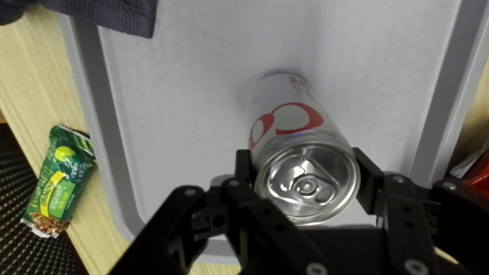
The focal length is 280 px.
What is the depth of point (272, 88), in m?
0.198
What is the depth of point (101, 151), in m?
0.252
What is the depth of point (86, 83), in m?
0.225
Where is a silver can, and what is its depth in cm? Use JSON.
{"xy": [303, 157], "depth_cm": 14.0}
